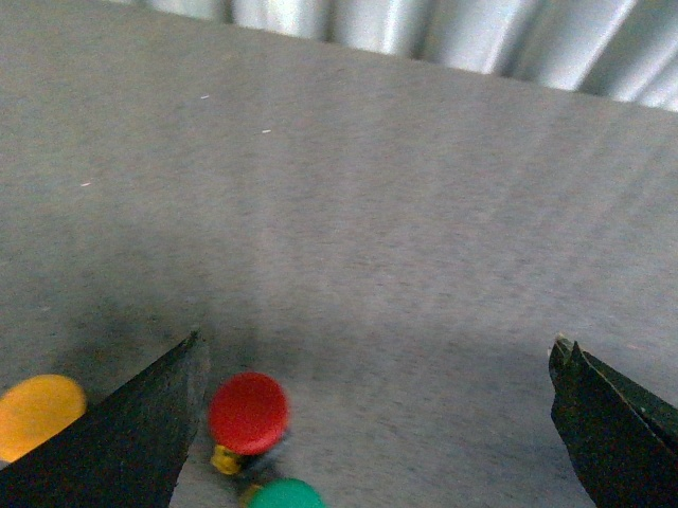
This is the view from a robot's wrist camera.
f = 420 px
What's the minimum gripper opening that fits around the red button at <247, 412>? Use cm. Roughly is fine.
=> Probably around 4 centimetres.
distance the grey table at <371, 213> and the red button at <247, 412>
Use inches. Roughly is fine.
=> ~9 inches
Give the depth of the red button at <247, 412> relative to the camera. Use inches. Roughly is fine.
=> 8 inches, roughly.
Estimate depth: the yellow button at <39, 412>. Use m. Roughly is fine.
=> Maybe 0.19 metres.
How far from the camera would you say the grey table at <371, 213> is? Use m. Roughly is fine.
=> Maybe 0.38 metres.
